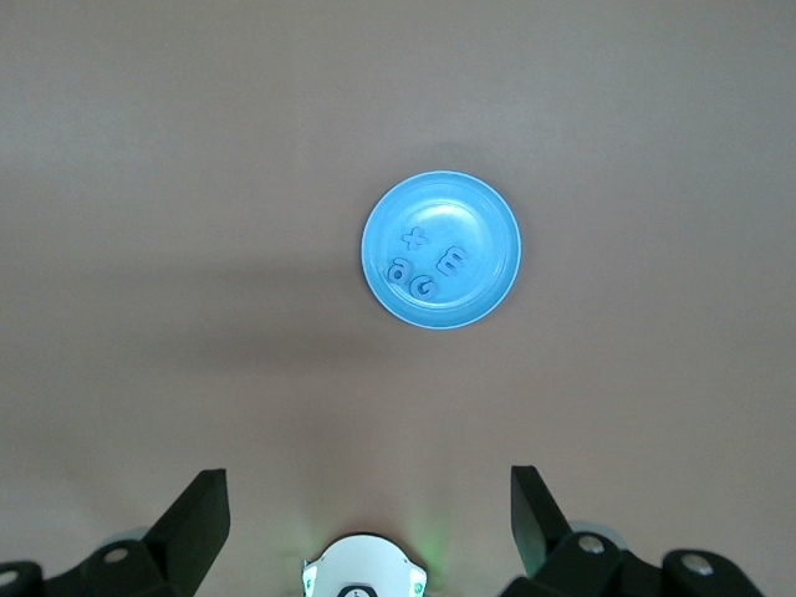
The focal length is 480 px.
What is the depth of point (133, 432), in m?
0.69
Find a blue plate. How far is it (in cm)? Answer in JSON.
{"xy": [440, 239], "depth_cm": 61.0}
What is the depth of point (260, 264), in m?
0.63
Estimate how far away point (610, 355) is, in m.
0.65
